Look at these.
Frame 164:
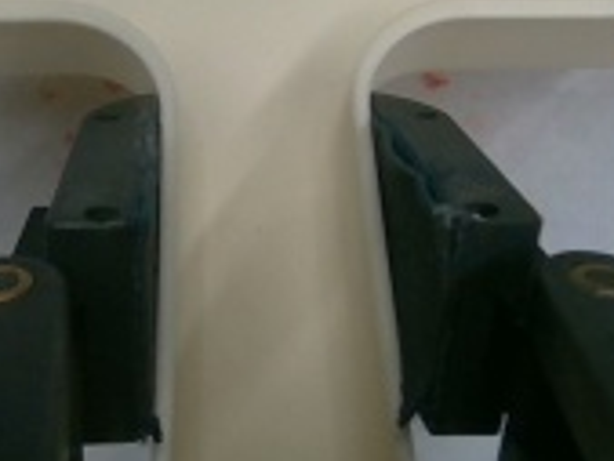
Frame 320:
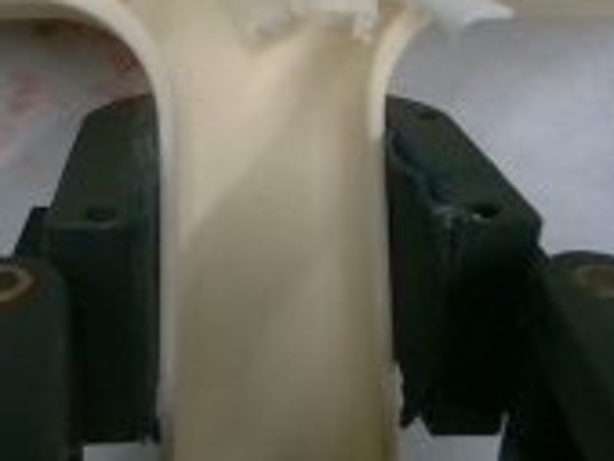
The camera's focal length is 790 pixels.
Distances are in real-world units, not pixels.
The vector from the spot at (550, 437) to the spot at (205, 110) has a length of 5 cm.
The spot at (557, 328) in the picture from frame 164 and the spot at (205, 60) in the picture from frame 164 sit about 6 cm from each other.
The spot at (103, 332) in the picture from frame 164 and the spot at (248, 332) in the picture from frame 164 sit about 3 cm from each other.
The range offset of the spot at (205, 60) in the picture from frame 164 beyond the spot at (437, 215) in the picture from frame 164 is 4 cm.
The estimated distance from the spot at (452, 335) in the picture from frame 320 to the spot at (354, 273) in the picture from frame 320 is 2 cm.
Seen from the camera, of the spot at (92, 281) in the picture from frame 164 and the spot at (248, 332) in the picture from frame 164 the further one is the spot at (248, 332) in the picture from frame 164.
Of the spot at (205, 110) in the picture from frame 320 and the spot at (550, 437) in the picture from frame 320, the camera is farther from the spot at (205, 110) in the picture from frame 320.
